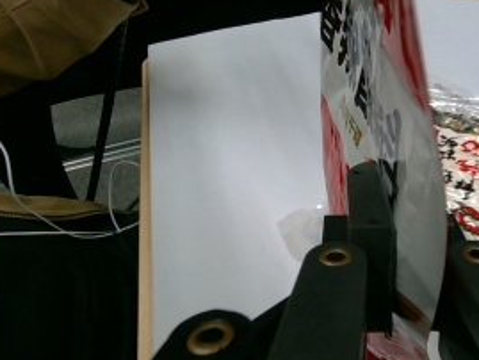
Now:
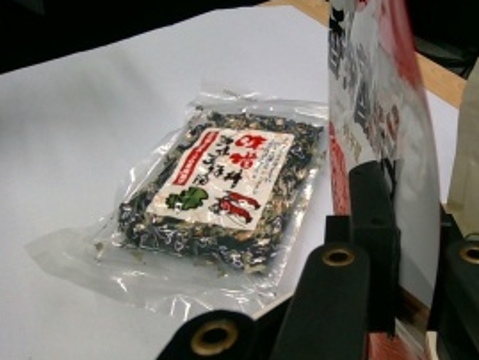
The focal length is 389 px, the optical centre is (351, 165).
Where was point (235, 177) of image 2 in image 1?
[467, 188]
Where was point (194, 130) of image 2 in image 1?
hidden
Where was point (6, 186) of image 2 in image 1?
[224, 144]
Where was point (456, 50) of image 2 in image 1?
out of view
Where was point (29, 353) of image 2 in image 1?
hidden
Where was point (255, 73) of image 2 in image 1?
[462, 70]
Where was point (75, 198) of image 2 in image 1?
[290, 172]
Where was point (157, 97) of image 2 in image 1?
hidden
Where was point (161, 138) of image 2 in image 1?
hidden
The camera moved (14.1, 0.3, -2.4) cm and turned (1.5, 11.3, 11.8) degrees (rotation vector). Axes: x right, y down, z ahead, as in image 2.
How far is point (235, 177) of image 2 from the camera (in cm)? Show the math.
Same point in image 1: (467, 188)
Lens distortion: small
Without the rotation = (467, 188) rotated by (-1.5, -11.3, -11.8) degrees = (391, 181)
Disparity in x = 391 - 235 = 156 px
Pixels from centre = 391 - 351 = 40 px
Depth = (focal length · move right - pixels from centre · move ahead) / disparity = (389 · 14.1 - 40 · (-2.4)) / 156 = (5484.9 - (-96)) / 156 = 5580.9 / 156 = 35.8 cm
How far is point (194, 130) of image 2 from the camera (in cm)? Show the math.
Same point in image 1: hidden, so can't triangulate
Depth by eye ≈ 41.0 cm
